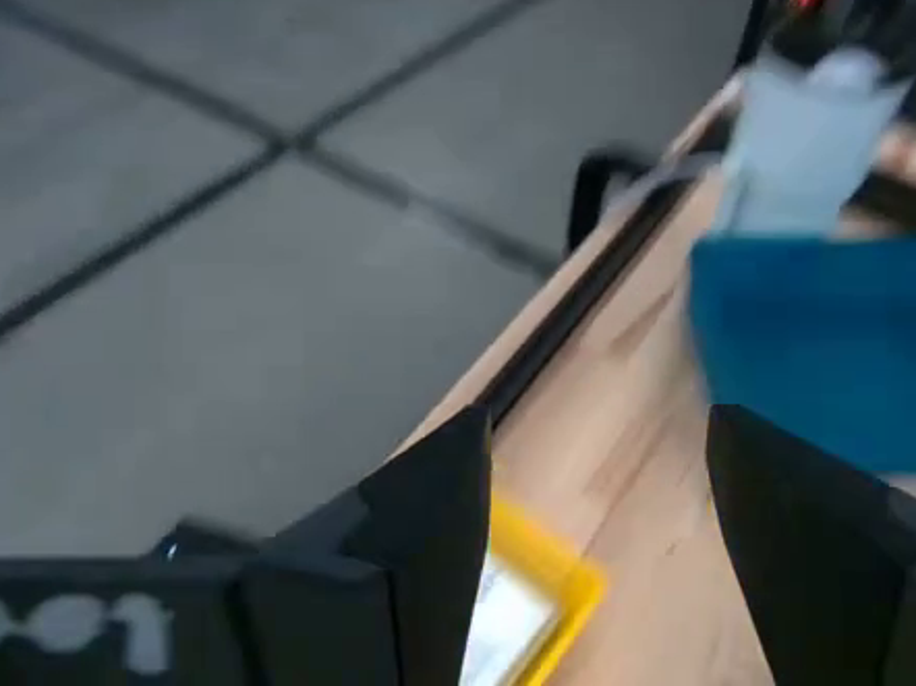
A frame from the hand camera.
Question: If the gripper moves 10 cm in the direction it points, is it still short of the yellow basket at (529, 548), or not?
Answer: Yes

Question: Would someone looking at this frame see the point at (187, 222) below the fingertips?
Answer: No.

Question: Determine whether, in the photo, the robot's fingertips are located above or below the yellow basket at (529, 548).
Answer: In the photo, the robot's fingertips are above the yellow basket at (529, 548).

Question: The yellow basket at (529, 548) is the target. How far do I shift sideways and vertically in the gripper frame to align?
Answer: Go 0.8 in to the left and 7.6 in down.

